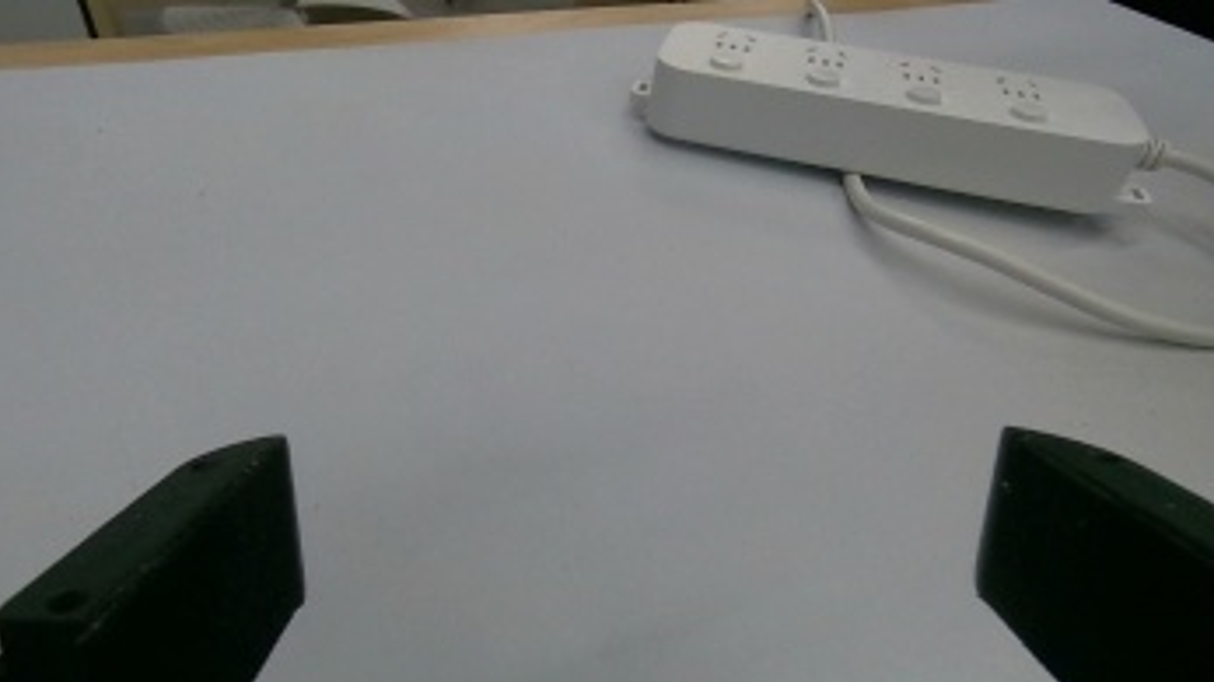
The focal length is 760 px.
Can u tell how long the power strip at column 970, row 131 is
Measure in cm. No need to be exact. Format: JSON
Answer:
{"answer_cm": 20}
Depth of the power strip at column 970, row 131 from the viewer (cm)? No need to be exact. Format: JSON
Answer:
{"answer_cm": 31}
